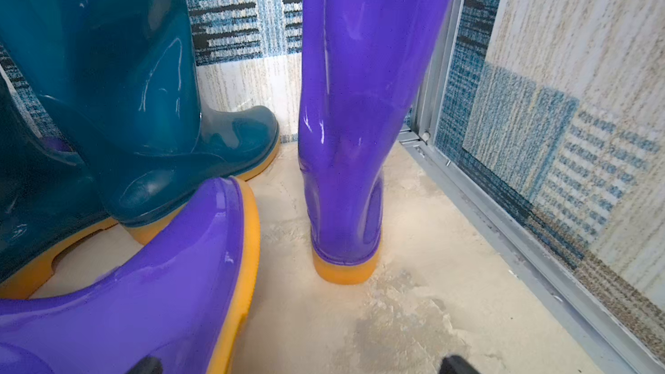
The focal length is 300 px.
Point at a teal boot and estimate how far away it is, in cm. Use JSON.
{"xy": [82, 5], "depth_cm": 19.9}
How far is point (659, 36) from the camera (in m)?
0.210
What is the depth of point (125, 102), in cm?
24.5
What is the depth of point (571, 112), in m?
0.277
